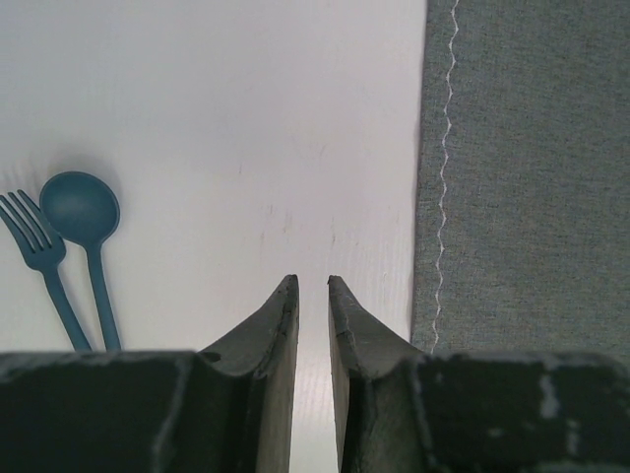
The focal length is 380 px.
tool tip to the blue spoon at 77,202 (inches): 6.2
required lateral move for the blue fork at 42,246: left
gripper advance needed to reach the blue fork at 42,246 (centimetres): 6.0
